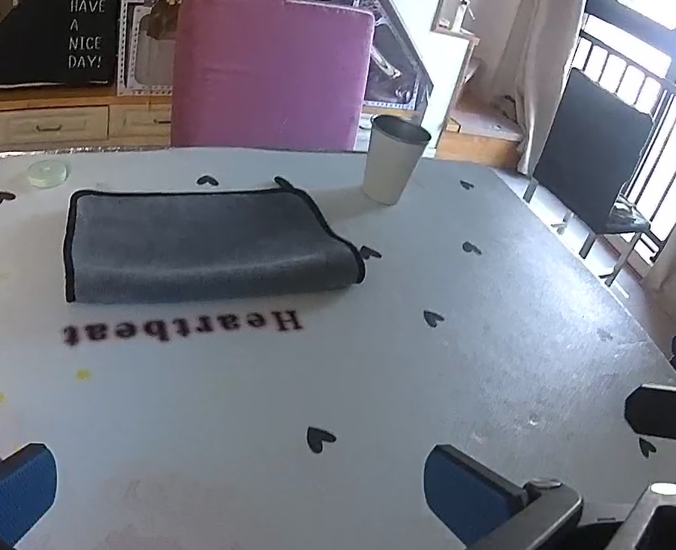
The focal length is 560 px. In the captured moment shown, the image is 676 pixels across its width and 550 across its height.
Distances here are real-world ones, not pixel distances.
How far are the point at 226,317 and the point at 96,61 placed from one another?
187.1cm

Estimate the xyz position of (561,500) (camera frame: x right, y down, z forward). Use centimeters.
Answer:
(4.3, 4.0, 9.2)

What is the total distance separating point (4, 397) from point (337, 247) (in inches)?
14.09

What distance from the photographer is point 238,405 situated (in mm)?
432

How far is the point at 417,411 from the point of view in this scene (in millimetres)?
479

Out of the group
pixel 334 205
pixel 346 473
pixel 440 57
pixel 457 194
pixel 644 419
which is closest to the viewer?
pixel 644 419

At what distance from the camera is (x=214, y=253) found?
558mm

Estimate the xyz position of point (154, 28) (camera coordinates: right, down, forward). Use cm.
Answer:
(-65.5, -94.7, 188.7)

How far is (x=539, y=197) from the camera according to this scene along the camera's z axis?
2536mm

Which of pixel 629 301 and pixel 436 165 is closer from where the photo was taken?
pixel 436 165

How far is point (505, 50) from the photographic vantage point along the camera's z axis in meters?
3.063

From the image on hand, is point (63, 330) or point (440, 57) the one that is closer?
point (63, 330)

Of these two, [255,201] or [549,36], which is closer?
[255,201]

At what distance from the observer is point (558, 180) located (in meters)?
1.943

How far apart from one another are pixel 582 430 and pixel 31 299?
550 millimetres

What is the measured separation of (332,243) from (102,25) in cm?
177.3

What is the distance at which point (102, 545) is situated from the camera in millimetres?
307

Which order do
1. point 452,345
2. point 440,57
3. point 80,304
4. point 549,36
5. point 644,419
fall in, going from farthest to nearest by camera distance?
point 549,36 → point 440,57 → point 452,345 → point 80,304 → point 644,419

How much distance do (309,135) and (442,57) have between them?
82.3 cm

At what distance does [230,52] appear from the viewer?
1.842 metres

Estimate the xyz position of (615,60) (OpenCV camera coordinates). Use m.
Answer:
(1.535, -1.156, 2.589)

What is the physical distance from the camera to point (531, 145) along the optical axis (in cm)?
298.0

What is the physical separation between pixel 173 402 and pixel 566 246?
0.647 meters
